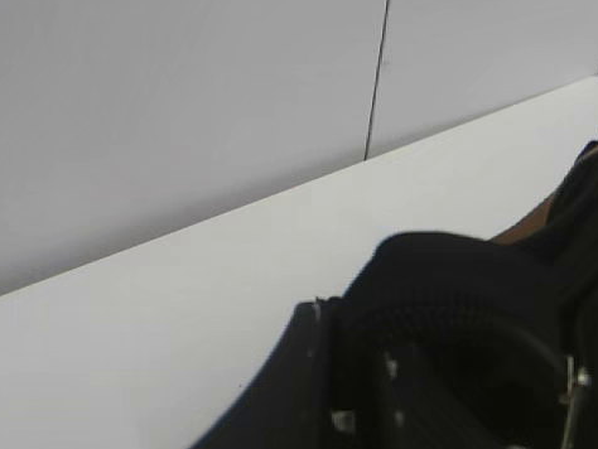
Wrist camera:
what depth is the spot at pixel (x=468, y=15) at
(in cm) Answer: The spot at pixel (x=468, y=15) sits about 56.8 cm away.
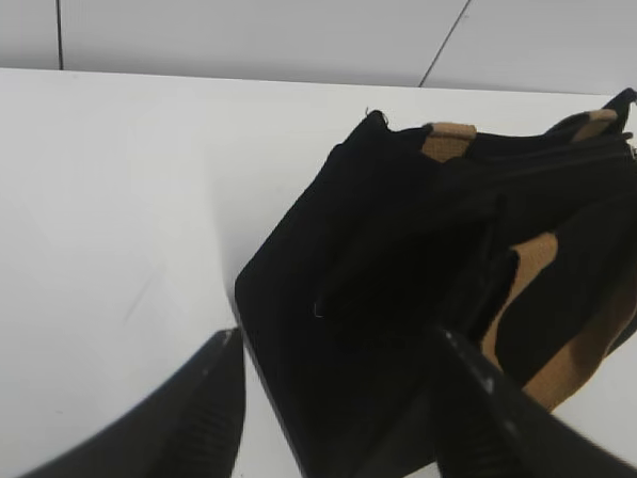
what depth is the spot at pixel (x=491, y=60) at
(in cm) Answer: The spot at pixel (x=491, y=60) sits about 64.2 cm away.
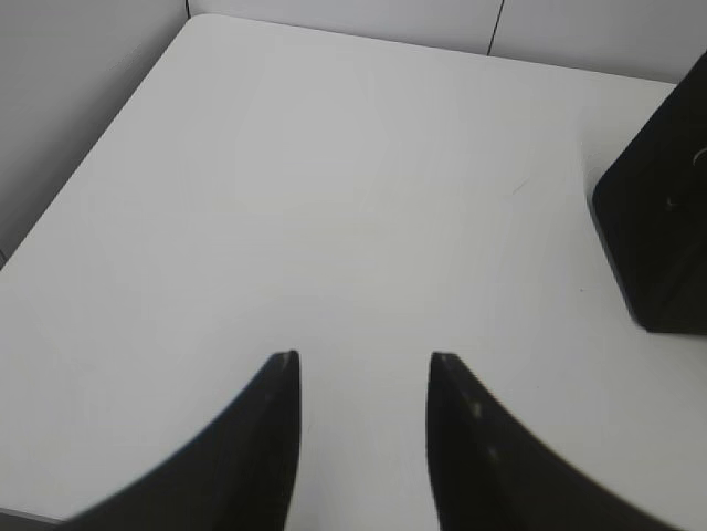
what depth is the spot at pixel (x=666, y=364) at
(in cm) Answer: The spot at pixel (x=666, y=364) sits about 39.7 cm away.
